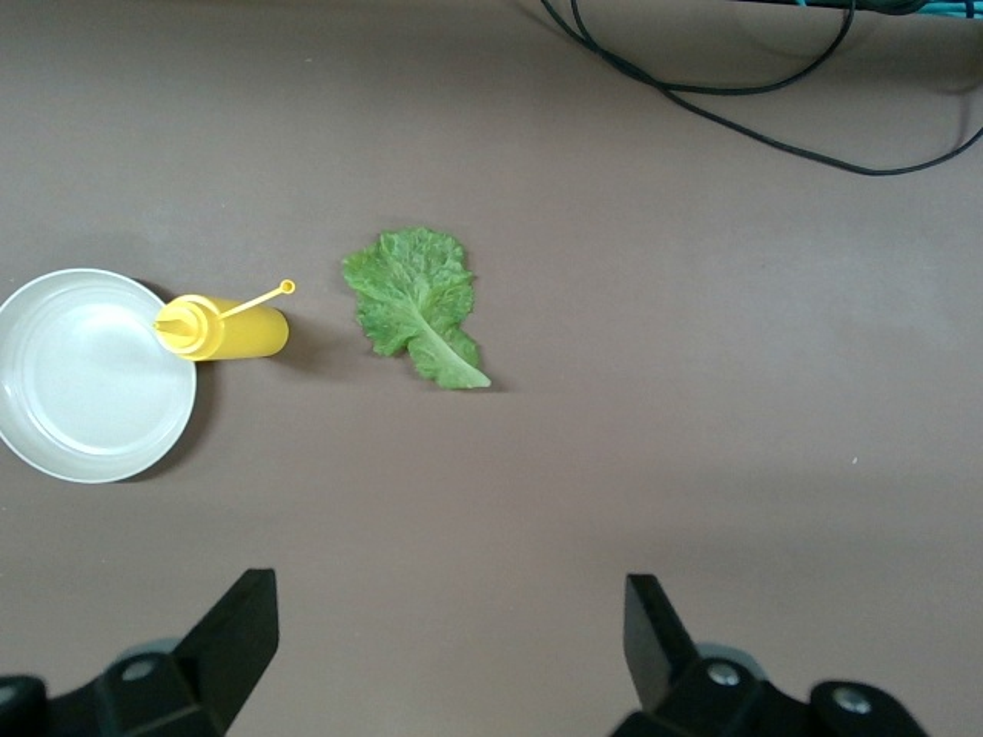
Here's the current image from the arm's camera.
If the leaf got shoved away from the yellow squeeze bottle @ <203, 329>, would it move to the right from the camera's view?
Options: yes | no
yes
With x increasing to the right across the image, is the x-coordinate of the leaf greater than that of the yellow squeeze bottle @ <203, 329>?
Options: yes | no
yes
